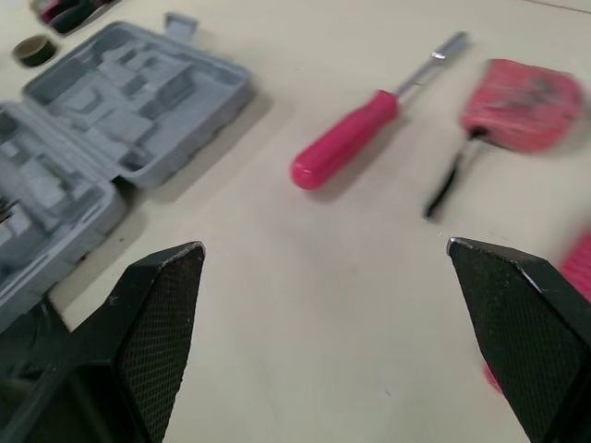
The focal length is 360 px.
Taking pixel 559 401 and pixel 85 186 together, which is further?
pixel 85 186

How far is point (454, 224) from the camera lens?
7.59 inches

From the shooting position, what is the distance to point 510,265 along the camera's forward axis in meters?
0.07

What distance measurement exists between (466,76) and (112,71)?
29.9 centimetres

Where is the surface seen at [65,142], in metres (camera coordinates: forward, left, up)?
(0.276, 0.179, 0.062)

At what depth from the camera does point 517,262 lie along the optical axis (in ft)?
0.24

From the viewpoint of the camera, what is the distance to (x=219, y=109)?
0.25 metres

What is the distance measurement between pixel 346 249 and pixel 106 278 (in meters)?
0.15

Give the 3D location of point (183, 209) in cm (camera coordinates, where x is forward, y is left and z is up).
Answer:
(23.8, 7.5, 0.9)

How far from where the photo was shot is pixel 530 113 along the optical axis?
20.4cm

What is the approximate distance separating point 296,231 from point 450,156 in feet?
0.33

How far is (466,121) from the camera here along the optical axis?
21.7 cm

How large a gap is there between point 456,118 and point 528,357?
19.4cm

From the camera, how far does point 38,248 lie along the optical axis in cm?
23.5

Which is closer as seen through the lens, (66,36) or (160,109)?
(160,109)

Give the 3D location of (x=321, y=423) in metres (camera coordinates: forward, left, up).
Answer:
(0.158, -0.011, -0.088)

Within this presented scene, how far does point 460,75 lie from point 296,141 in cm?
12.2

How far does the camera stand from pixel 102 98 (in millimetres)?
316

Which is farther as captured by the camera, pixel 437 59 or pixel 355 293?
pixel 437 59

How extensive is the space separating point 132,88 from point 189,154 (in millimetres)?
111

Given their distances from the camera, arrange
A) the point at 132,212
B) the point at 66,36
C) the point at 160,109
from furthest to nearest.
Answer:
the point at 66,36 > the point at 160,109 > the point at 132,212

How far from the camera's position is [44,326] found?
20.9 centimetres

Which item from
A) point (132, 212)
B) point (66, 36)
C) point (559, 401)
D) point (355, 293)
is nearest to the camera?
point (559, 401)
